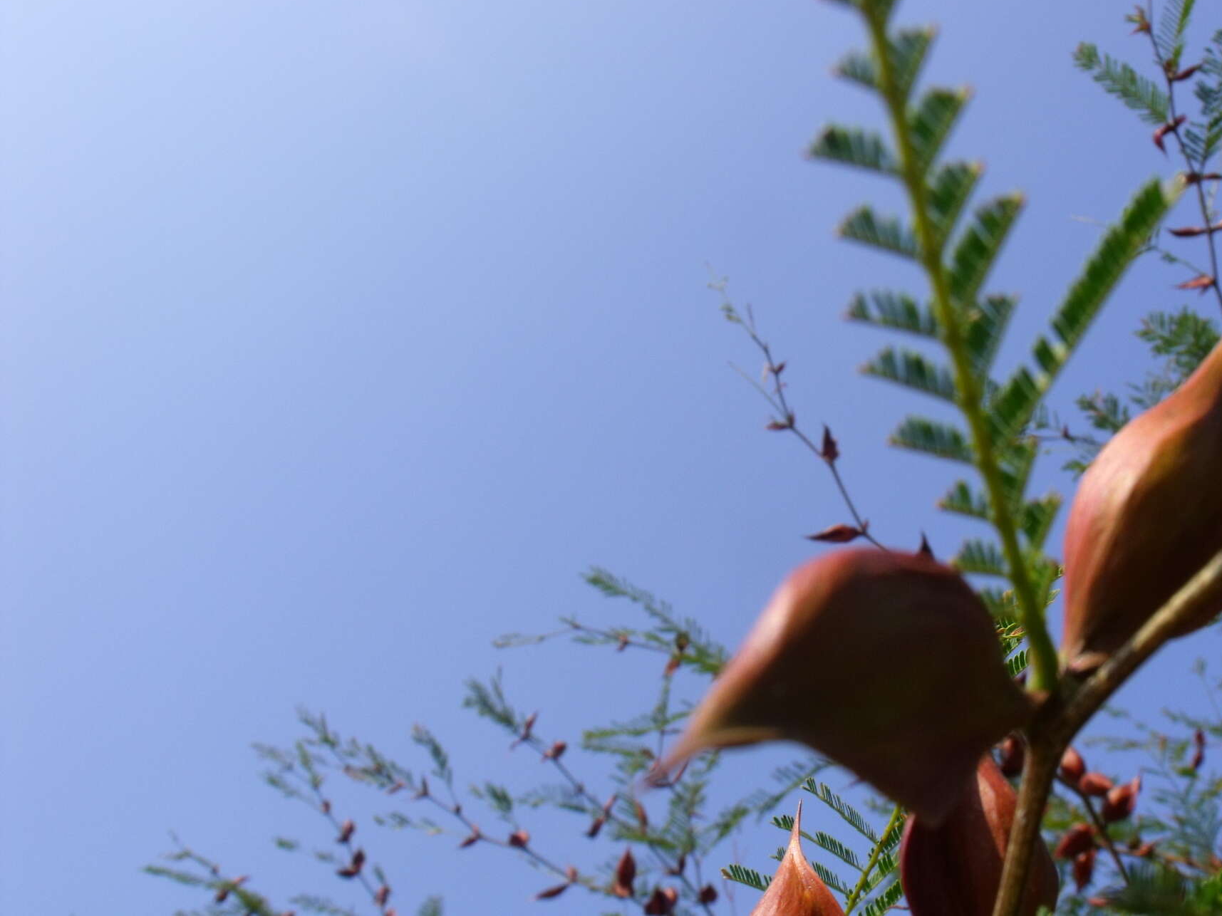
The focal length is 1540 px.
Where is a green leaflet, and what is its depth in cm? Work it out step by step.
Pixel: (1080, 308)
Edges: (995, 439), (1162, 186)
Span in pixels = √((1162 − 995)² + (439 − 186)²) = 303 px
Actual span ≈ 3.0 cm
Distance from the camera = focal length × actual span ÷ span in pixels = 1540 × 3.0 ÷ 303 = 15.2 cm
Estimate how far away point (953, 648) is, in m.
0.15
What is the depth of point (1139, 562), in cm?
16.6
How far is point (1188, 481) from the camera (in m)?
0.17
